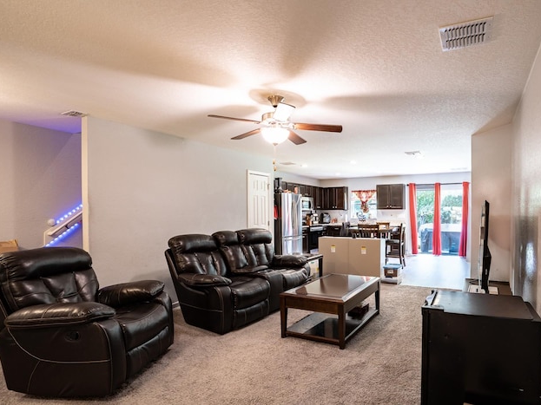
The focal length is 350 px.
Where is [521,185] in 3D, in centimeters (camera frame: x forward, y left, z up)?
(330, -241, 17)

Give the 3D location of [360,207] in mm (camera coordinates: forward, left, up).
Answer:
(11348, -2974, -172)

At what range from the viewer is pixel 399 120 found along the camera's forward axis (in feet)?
13.7

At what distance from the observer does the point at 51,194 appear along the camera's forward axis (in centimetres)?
473

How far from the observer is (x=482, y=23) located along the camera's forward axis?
2008 mm

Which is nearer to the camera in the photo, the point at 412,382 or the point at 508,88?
the point at 412,382

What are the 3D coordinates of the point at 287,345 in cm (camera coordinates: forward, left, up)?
(334, -17, -139)

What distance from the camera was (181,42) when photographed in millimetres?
2244

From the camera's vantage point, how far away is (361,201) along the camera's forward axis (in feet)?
37.0

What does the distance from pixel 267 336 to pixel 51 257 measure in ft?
7.06

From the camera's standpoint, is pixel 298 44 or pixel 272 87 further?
pixel 272 87

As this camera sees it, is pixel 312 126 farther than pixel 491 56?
Yes

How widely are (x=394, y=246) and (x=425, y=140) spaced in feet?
13.8

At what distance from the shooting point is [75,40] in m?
2.20

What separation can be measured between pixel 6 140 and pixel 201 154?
245 centimetres

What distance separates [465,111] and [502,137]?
1.23m

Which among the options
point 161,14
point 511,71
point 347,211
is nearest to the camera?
point 161,14

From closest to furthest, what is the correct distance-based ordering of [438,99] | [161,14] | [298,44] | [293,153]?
1. [161,14]
2. [298,44]
3. [438,99]
4. [293,153]

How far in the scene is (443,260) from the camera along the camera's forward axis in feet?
28.9

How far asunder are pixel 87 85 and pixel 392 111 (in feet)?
9.91

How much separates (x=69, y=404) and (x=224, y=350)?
1.28 metres

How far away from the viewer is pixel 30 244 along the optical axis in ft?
14.7

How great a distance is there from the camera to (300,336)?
11.5 ft
